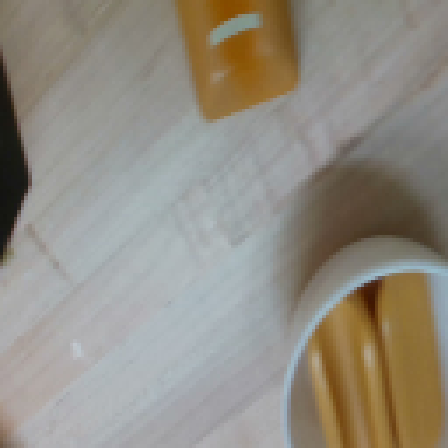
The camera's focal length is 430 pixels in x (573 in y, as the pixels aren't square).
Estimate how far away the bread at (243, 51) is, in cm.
18.9
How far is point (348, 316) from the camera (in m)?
0.203
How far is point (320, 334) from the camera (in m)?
0.207
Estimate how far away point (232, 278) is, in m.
0.242
